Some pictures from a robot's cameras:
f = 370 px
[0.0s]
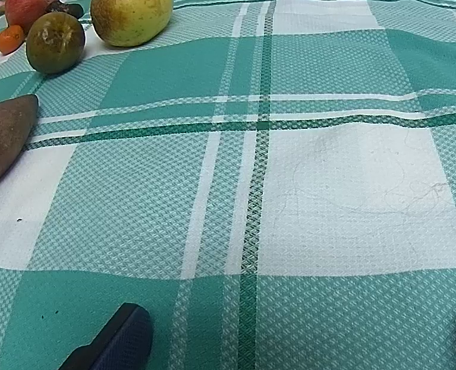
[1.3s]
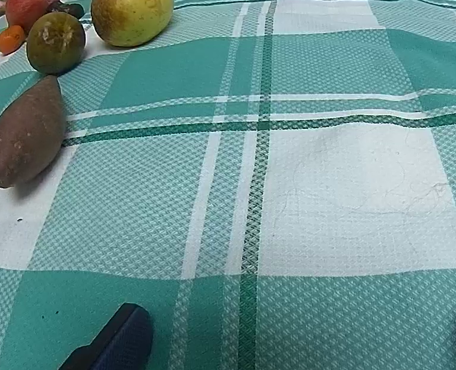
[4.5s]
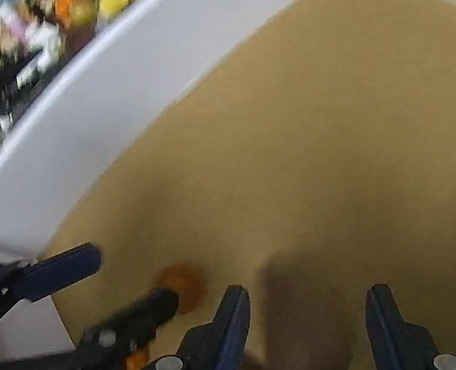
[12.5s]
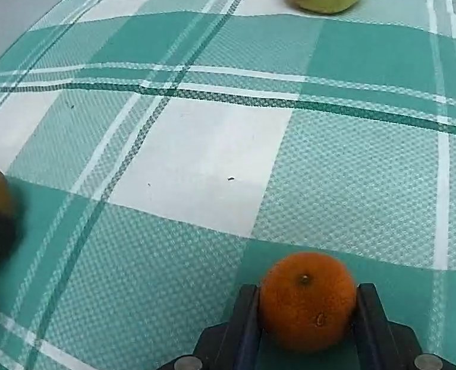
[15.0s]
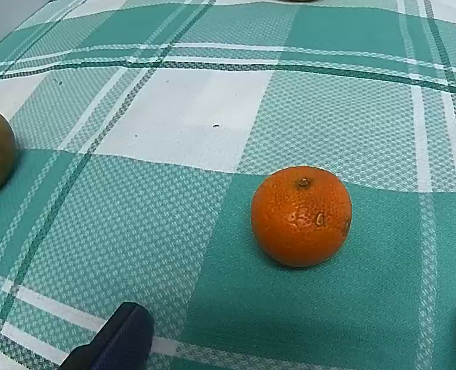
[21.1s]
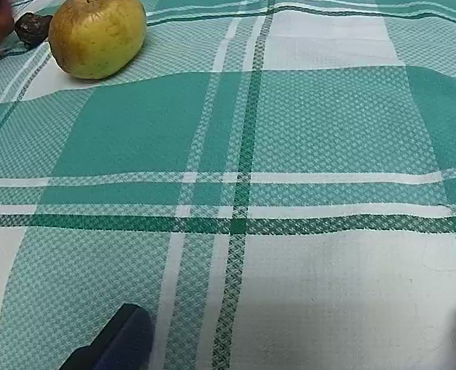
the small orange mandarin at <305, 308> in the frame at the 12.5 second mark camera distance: 3.9 inches
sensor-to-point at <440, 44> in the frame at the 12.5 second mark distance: 7.8 inches
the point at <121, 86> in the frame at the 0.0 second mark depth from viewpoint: 8.6 inches
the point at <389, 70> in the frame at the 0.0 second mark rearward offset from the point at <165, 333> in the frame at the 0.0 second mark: 3.0 inches
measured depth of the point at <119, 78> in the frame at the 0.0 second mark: 8.9 inches
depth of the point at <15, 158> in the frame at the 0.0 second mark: 7.3 inches
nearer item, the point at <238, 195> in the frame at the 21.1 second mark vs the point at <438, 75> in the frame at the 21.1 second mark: the point at <238, 195> in the frame at the 21.1 second mark
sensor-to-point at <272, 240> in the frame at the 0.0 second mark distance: 5.0 inches
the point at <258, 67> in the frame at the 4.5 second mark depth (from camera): 11.8 inches
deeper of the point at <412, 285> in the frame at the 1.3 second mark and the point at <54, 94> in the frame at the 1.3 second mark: the point at <54, 94> in the frame at the 1.3 second mark
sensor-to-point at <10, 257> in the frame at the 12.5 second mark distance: 6.5 inches
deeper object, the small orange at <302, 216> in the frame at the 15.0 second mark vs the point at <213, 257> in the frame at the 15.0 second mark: the point at <213, 257> in the frame at the 15.0 second mark
